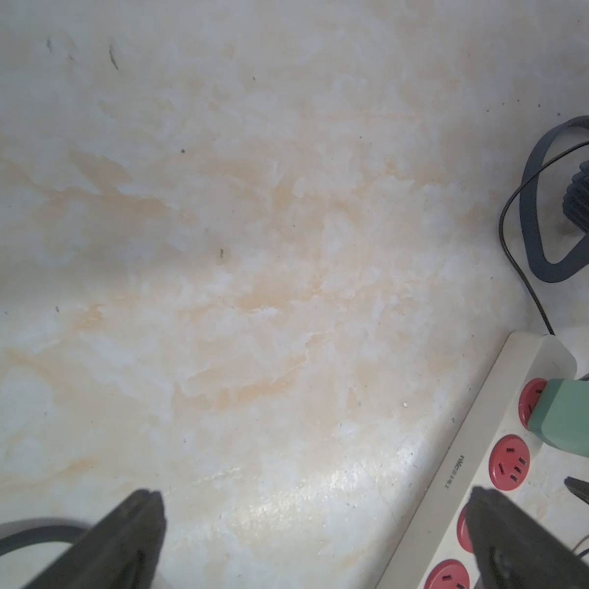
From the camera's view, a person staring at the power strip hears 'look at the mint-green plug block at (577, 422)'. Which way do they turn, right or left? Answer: right
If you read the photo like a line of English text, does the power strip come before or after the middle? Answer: after
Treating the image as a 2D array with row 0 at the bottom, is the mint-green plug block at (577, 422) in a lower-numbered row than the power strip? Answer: no
